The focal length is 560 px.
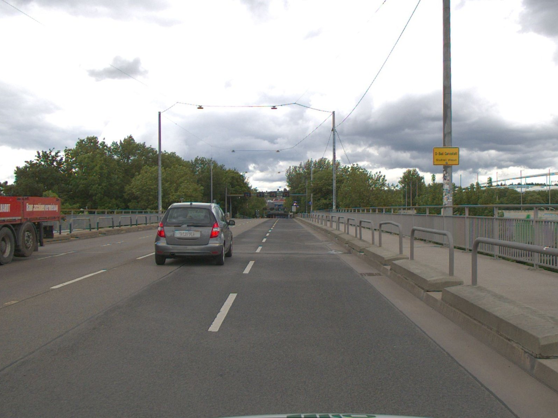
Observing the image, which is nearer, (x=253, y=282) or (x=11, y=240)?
(x=253, y=282)

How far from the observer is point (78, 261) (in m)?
15.6

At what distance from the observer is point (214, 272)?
12.8m

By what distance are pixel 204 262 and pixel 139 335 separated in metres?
8.37

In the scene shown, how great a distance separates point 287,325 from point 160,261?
293 inches

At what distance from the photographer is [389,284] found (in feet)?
36.1

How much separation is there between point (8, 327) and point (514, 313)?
597 cm

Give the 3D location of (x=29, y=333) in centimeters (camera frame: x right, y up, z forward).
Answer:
(-288, -138, 665)

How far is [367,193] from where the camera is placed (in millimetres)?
61609

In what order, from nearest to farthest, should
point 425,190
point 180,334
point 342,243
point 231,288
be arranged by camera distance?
point 180,334, point 231,288, point 342,243, point 425,190

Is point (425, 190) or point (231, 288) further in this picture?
point (425, 190)

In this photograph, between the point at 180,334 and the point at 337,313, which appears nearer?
the point at 180,334

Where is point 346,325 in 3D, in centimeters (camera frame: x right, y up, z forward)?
(87, -143, 722)

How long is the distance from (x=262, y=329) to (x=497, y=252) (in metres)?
9.10

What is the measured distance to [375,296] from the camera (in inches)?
375

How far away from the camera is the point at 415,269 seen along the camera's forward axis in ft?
34.2

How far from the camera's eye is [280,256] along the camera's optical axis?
1702cm

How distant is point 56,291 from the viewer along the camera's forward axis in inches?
385

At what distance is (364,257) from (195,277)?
20.8 ft

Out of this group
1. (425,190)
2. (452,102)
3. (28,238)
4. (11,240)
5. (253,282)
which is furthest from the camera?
(425,190)

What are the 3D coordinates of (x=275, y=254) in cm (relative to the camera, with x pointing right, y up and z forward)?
(-11, -137, 1791)

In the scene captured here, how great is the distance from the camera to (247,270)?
43.6 ft

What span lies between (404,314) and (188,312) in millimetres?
3057
